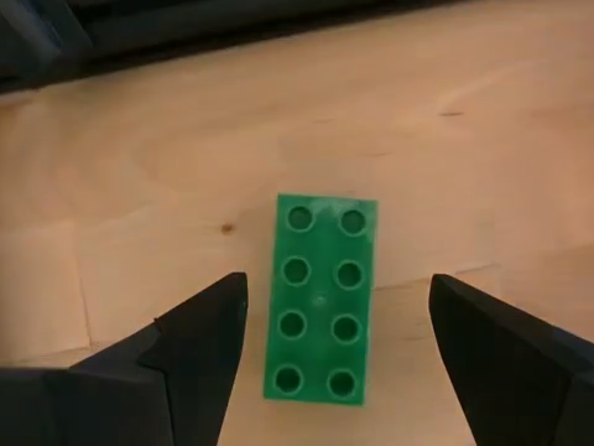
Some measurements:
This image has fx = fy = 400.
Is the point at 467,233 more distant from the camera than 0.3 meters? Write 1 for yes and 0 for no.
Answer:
0
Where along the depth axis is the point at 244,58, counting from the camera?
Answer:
0.168 meters.
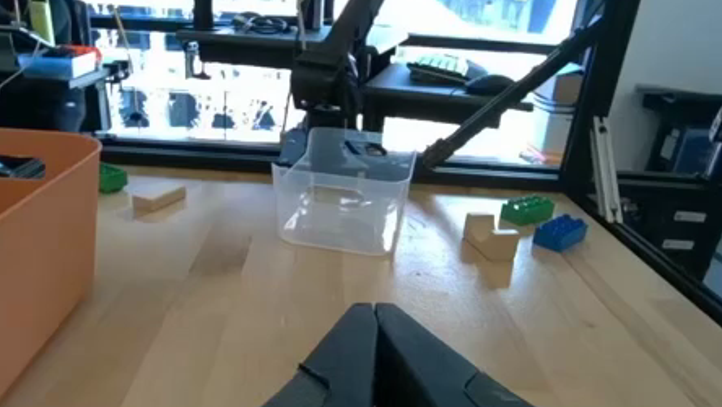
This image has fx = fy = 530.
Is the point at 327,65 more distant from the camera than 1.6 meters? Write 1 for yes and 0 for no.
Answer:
0
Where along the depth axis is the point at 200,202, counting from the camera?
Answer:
0.664 meters.
